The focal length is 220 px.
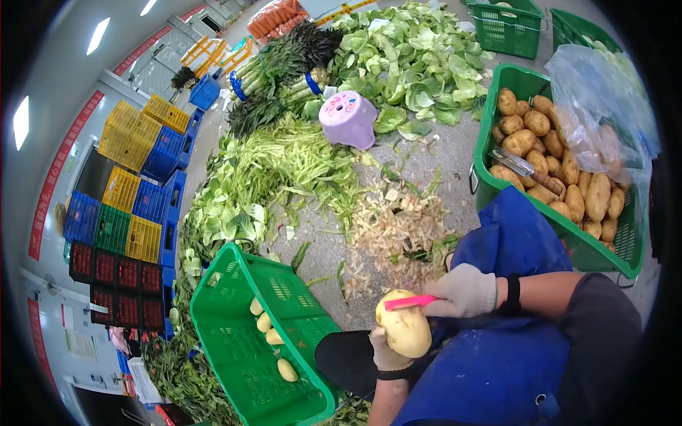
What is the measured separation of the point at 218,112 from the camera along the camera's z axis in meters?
2.264

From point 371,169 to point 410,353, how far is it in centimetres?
81.5

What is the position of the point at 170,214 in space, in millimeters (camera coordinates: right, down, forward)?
(-1757, 62, 1867)

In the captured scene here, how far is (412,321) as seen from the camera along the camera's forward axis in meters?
0.269

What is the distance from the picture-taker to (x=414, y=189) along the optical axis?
2.743 ft

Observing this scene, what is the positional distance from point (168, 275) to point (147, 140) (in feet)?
5.285

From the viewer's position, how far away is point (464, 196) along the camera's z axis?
0.730 meters

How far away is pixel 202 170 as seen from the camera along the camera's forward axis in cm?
191.9

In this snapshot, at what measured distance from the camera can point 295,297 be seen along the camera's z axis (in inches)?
29.76

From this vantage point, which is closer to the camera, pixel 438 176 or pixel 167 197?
pixel 438 176

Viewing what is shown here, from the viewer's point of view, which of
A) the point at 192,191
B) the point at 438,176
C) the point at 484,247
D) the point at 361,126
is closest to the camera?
the point at 484,247

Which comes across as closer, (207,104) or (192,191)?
(192,191)

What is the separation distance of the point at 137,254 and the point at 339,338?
211.0cm

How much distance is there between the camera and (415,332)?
0.861 feet

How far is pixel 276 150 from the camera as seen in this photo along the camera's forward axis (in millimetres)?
1085

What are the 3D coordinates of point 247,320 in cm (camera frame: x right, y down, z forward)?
(-45.3, 58.7, 97.2)

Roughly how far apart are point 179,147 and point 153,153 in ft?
1.343

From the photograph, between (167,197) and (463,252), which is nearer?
(463,252)

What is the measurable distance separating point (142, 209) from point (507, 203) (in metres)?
2.718

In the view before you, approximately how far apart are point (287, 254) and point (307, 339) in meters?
0.523

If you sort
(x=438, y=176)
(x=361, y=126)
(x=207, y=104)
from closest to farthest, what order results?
(x=438, y=176) < (x=361, y=126) < (x=207, y=104)

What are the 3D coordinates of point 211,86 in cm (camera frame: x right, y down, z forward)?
(-177.1, -177.0, 244.0)

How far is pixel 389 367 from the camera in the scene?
0.979ft
